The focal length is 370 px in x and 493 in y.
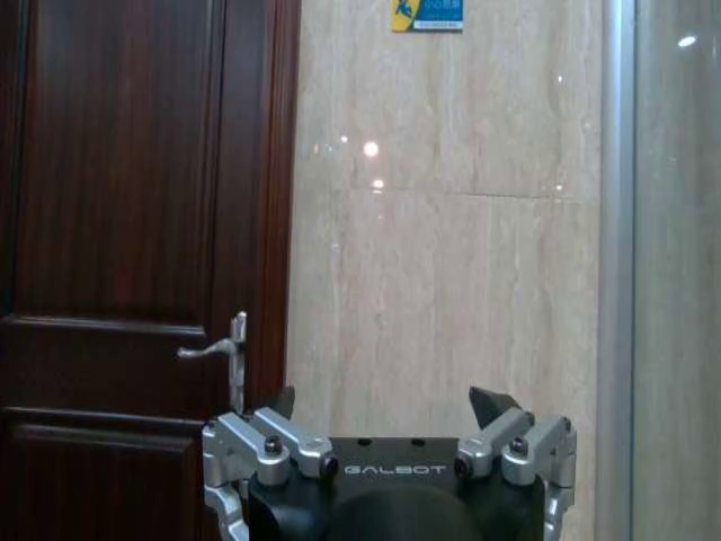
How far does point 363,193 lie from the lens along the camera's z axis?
61.2 centimetres

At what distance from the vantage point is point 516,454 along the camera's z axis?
0.14 meters

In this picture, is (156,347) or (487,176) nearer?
(487,176)

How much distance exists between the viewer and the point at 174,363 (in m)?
0.71

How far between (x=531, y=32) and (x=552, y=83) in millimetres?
74

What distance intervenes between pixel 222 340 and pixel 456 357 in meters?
0.41

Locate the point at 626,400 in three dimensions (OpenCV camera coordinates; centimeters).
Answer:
(38.5, 13.7, 53.4)

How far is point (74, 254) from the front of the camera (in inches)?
29.13

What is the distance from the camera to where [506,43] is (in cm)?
60.8

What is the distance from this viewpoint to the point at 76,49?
0.76 m

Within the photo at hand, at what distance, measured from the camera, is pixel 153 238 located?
0.73m

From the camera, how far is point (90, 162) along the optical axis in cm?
74.7

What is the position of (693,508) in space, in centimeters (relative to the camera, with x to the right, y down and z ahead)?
(48.0, 25.5, 53.5)

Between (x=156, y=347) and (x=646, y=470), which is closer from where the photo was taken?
(x=646, y=470)

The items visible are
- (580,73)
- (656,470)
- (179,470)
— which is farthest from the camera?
(179,470)

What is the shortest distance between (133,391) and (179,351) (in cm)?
14.3

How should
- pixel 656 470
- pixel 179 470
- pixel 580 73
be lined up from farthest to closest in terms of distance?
pixel 179 470, pixel 580 73, pixel 656 470

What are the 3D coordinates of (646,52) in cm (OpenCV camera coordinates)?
(42.5, -25.2, 55.2)

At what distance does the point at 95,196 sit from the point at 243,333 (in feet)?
1.25

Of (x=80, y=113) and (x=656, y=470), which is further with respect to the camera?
(x=80, y=113)

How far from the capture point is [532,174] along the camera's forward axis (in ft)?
1.95

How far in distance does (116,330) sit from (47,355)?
0.15 meters

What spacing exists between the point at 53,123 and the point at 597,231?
1042 mm
